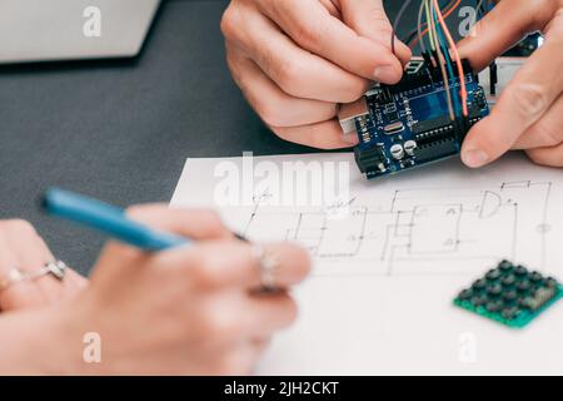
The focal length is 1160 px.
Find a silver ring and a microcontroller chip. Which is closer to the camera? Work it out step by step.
Silver ring: pixel (267, 267), depth ≈ 46.7 cm
Microcontroller chip: pixel (412, 119), depth ≈ 61.8 cm
Compare the depths: 46.7 < 61.8
Closer to the camera: silver ring
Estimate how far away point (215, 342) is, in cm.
45.8
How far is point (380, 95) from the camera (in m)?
0.626
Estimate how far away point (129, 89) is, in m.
0.792
